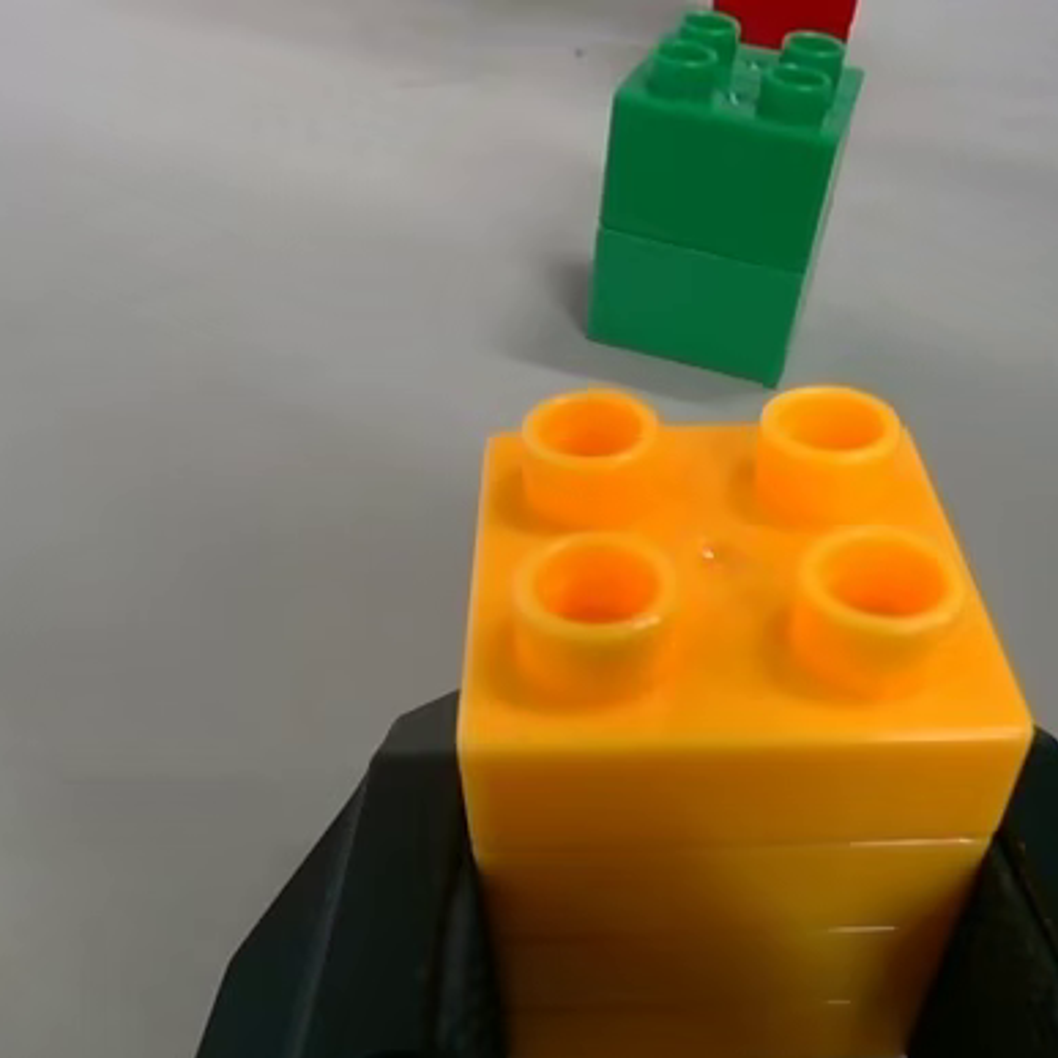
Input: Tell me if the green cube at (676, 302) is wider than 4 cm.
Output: nope
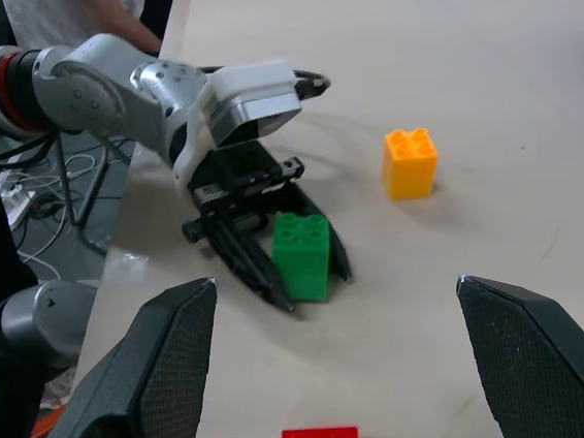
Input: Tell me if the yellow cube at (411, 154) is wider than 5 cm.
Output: nope
